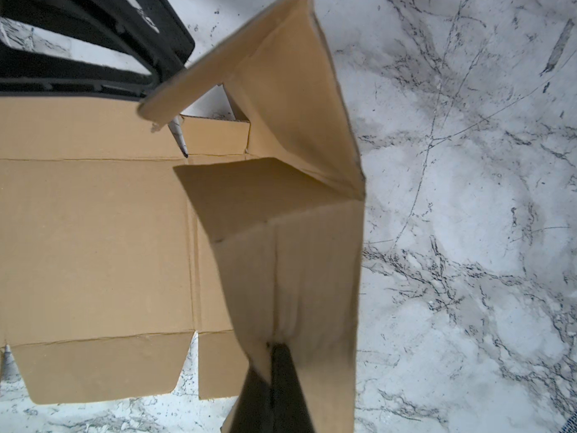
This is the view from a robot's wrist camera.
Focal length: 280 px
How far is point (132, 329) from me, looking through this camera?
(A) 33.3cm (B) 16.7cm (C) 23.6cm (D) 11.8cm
(C)
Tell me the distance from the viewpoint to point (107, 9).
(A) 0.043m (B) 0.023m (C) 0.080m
(C)
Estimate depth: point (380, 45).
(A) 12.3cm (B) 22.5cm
(B)
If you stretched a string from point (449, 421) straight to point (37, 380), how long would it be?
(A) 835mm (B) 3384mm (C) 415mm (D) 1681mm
(C)
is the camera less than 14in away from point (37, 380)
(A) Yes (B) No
(A)
